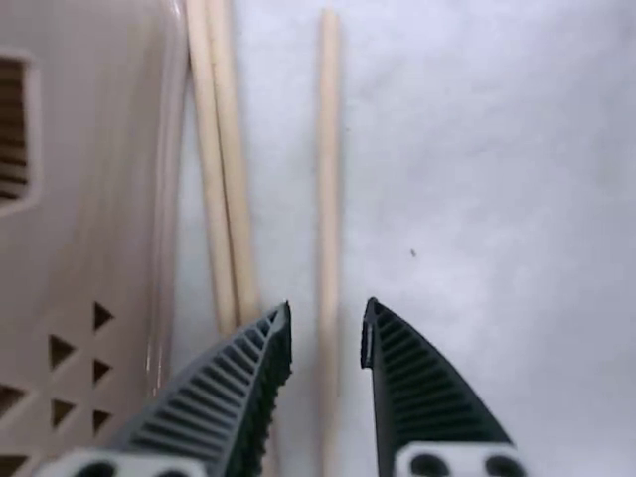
- Could you figure out which of pixel (510,461) and pixel (474,313) is farther away?
- Pixel (474,313)
- the depth at pixel (176,307)? Use centimeters.
- 14.8 cm
- Guess how far pixel (531,129) is from the lens. Use centimeters.
- 12.1 cm
- Pixel (586,153) — depth? Use centimeters.
- 12.1 cm
- Give me the range from the camera to pixel (584,431). Use centimeters.
- 14.6 cm
- Say the depth of pixel (399,279). Use centimeters.
- 13.6 cm
